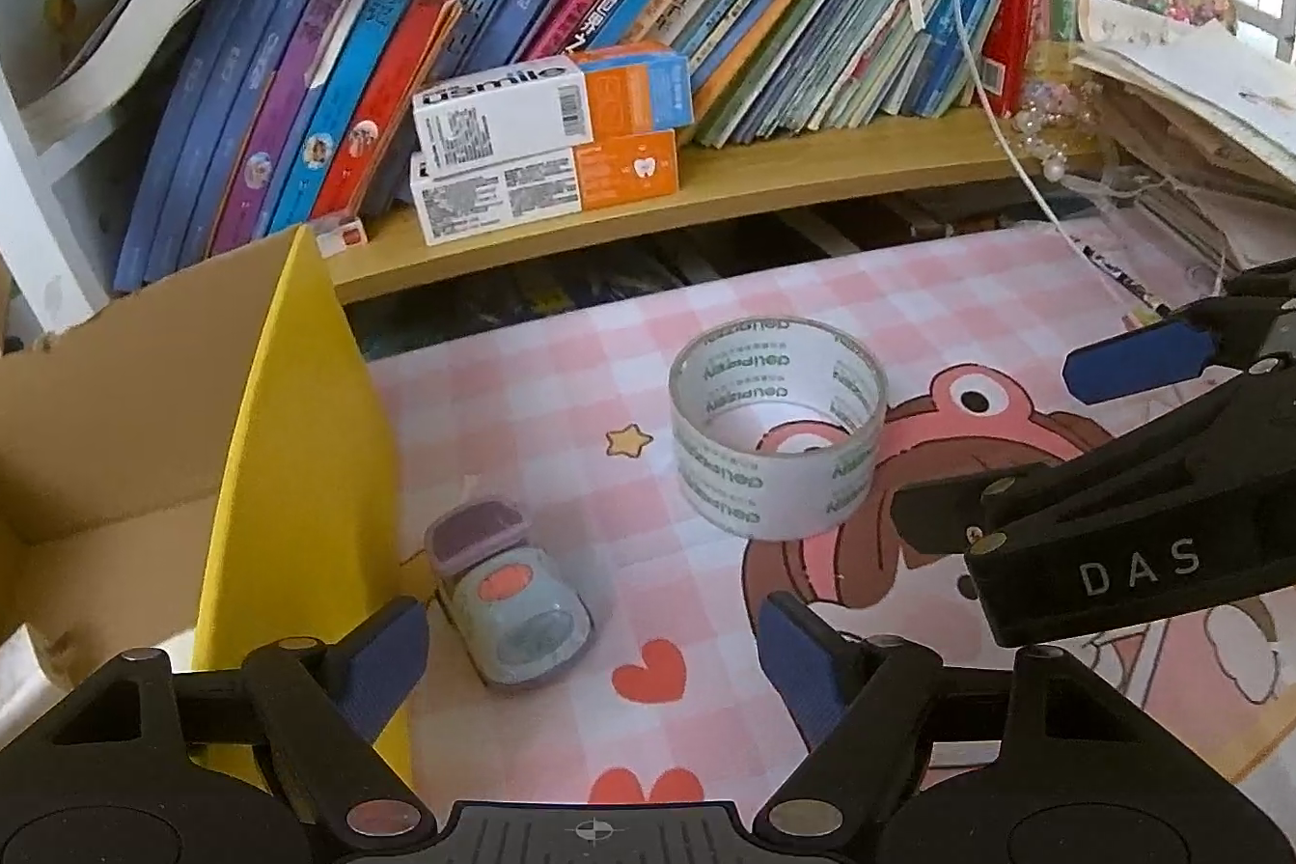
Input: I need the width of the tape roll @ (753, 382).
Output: 0.074 meters
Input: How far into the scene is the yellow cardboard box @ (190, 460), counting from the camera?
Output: 0.300 meters
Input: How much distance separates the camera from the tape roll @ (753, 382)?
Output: 0.310 meters
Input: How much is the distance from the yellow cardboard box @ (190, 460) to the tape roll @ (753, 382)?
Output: 0.262 meters
